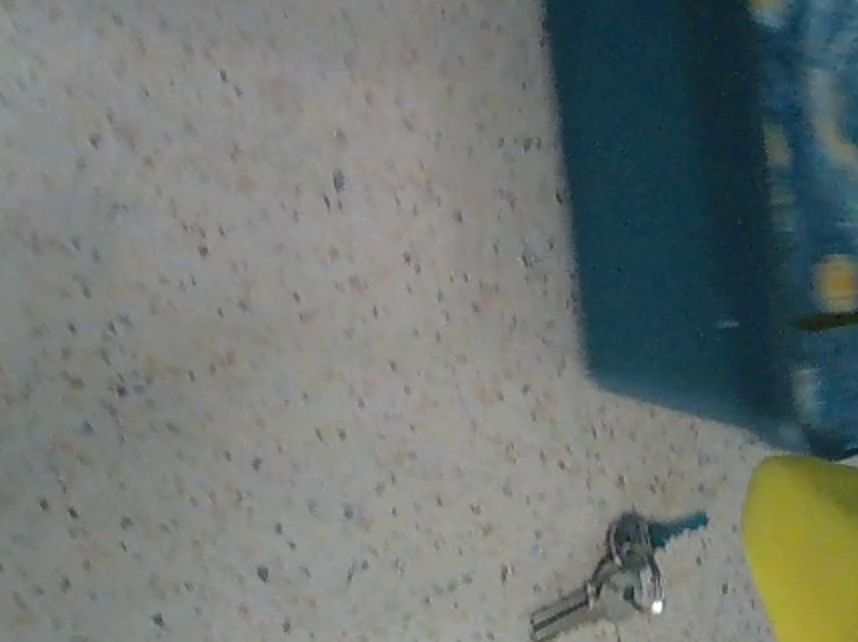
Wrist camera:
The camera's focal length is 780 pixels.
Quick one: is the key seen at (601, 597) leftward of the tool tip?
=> no
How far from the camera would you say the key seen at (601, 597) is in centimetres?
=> 23.8
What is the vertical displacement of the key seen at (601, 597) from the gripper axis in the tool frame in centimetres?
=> down by 14.2
